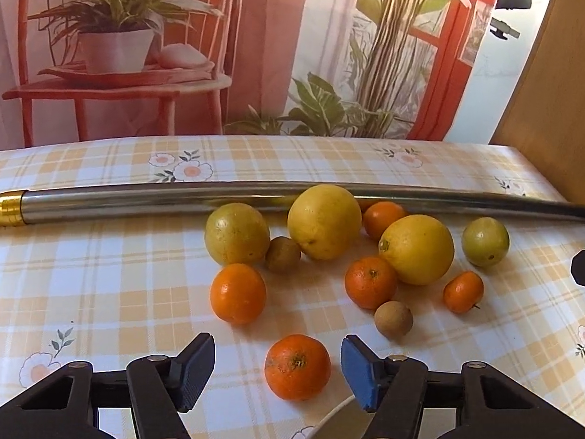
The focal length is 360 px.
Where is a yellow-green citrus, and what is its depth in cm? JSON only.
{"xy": [237, 234], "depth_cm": 23.8}
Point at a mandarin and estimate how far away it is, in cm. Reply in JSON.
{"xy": [297, 366], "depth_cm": 19.0}
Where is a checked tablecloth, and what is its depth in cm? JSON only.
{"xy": [41, 268], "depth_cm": 23.5}
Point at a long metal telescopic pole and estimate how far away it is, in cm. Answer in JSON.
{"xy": [186, 202], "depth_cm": 27.9}
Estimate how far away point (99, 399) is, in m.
0.083
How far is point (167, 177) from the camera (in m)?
0.331
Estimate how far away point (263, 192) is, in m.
0.290
